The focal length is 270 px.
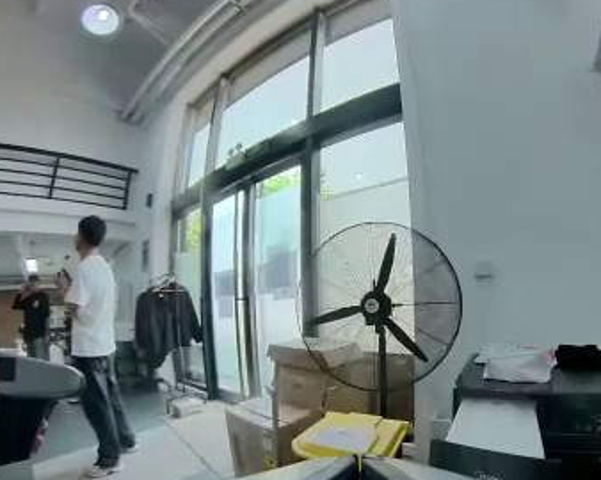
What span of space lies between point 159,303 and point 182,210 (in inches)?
65.90

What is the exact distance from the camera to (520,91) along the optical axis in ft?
3.899

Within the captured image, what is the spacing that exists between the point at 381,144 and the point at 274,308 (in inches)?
68.76

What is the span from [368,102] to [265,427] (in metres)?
2.447

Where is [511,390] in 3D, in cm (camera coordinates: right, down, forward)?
(49.2, 33.2, 43.2)

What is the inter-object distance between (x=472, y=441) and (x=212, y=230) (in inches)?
141.92

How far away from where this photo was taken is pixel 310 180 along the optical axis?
8.219 feet

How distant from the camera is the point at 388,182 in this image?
6.633 ft

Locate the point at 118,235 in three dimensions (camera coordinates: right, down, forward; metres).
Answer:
(-3.286, -0.229, 4.677)

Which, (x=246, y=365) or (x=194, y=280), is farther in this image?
(x=194, y=280)

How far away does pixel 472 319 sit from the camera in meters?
1.125

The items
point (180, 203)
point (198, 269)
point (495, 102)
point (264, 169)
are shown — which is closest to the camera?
point (495, 102)

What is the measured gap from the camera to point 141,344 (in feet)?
10.170

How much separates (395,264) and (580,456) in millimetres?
1015

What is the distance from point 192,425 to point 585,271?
10.639 feet

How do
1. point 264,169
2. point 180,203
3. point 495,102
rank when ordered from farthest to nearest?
point 180,203 > point 264,169 > point 495,102

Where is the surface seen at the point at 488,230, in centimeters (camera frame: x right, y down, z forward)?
(93.8, -9.9, 117.7)

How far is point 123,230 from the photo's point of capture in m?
4.764

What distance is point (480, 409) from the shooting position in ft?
1.396

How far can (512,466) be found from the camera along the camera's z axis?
0.732 feet

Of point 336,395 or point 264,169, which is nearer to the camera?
point 336,395

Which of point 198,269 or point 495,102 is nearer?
point 495,102

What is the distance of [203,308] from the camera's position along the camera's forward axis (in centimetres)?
333.6
